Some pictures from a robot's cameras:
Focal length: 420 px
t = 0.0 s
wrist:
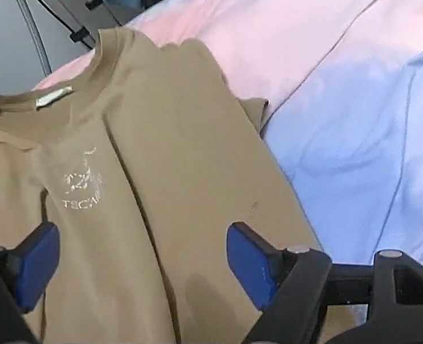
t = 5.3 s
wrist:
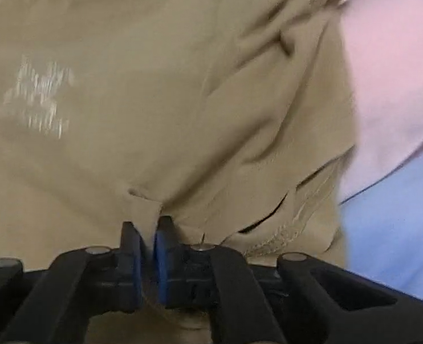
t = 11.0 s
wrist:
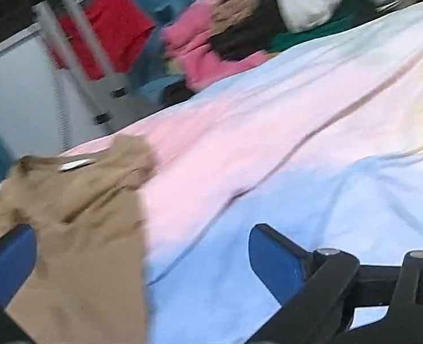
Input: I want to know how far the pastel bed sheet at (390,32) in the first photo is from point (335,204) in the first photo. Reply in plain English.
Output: Roughly 6.4 inches.
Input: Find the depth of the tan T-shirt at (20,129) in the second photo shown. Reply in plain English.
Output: Depth: 8.7 inches.
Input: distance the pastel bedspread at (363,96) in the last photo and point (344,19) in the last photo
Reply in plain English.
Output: I'd say 28.2 inches.
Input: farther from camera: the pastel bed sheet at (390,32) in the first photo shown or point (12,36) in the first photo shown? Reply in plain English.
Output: That would be point (12,36) in the first photo shown.
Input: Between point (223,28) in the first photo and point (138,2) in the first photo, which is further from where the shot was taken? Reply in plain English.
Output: Point (138,2) in the first photo is deeper.
